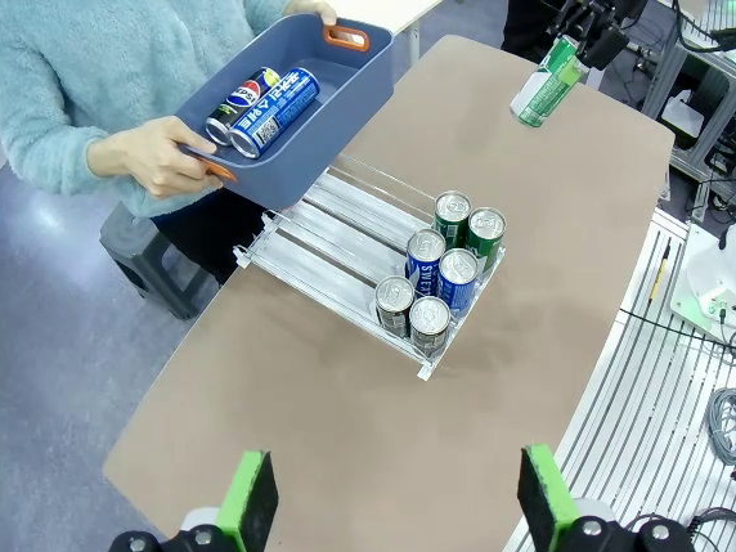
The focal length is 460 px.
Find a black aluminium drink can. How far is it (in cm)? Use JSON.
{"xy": [394, 290], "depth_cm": 60.2}
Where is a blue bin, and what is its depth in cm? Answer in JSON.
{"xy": [248, 176], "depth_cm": 48.4}
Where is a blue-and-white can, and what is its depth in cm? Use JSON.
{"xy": [277, 110], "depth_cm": 54.0}
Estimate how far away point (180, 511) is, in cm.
61.6
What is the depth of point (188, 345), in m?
0.716
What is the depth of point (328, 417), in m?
0.668
